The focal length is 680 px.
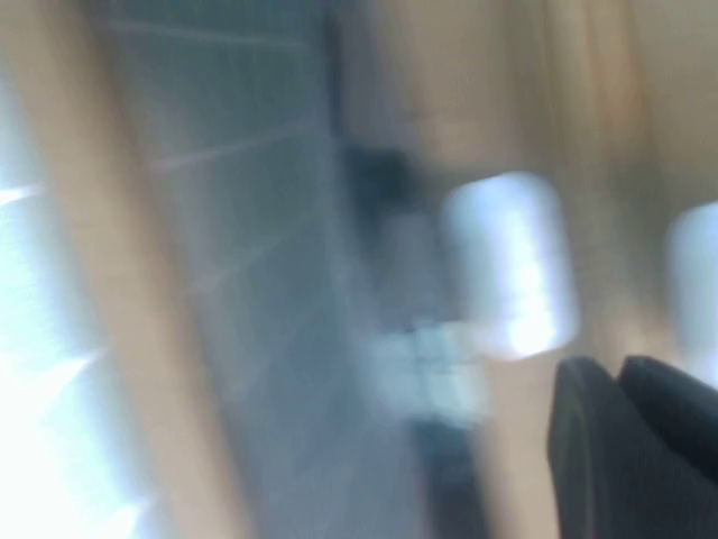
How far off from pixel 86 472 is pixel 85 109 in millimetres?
96

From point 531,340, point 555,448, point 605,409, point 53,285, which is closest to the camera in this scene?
point 605,409

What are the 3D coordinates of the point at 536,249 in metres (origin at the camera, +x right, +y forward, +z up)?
(0.038, 0.139, 0.006)

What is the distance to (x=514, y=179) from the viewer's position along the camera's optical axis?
0.14 metres

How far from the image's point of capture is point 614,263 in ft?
0.45

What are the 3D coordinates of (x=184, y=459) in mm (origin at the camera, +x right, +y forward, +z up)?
(-47, 194, -52)

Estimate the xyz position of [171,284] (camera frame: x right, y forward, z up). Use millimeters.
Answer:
(-46, 175, -2)

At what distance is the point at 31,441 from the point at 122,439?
30 millimetres

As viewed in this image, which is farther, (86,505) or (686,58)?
(86,505)

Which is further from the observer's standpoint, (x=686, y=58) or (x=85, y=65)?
(x=85, y=65)

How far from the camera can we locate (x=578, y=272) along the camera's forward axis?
0.461ft

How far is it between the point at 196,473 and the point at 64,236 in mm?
75

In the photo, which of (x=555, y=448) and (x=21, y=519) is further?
(x=21, y=519)

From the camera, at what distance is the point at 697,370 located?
0.14m

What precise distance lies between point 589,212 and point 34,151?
137 millimetres

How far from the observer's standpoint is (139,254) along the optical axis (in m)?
0.17

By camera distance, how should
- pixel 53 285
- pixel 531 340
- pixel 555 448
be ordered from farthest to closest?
pixel 53 285
pixel 531 340
pixel 555 448

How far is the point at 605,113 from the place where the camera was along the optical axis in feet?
0.42

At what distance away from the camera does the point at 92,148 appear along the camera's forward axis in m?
0.17

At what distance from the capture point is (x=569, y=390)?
10.2cm

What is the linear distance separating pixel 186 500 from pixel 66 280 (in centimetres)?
7.2

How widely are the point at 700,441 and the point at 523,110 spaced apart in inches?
2.81

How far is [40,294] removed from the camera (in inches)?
7.05
